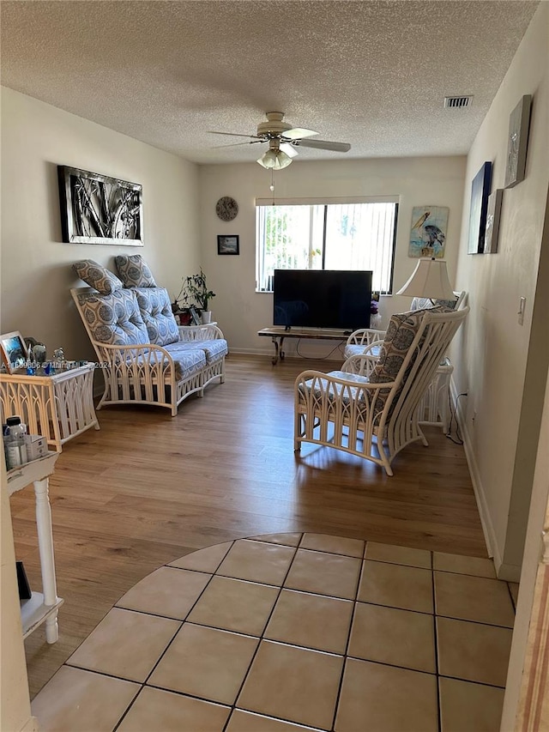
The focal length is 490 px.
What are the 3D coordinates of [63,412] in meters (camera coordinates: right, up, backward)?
(-1.48, -0.33, -3.44)

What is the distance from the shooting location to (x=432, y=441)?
142 inches

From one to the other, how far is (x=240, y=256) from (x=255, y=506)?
4555 mm

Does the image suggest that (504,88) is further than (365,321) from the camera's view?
No

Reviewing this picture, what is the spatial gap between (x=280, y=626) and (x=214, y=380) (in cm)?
355

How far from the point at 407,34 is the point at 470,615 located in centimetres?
276

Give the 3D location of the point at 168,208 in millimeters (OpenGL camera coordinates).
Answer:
(-1259, 1865, -5816)

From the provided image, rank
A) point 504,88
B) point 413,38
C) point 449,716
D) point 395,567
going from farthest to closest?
point 504,88 > point 413,38 > point 395,567 > point 449,716

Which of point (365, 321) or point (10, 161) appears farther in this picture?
point (365, 321)

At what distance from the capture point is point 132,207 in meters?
5.01

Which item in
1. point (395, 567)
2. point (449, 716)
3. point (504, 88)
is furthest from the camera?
point (504, 88)

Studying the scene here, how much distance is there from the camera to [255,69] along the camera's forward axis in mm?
3018

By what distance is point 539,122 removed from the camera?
200cm

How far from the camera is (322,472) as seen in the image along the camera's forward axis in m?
3.09

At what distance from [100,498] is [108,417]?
1.44 m

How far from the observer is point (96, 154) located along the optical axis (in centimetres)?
446

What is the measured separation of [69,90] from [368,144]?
293 cm

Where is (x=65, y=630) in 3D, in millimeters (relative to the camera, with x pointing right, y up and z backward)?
(-763, -966, -1789)

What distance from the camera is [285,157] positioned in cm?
412

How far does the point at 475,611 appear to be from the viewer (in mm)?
1887

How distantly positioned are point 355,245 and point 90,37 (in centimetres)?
411

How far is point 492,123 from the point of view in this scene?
3.50 metres
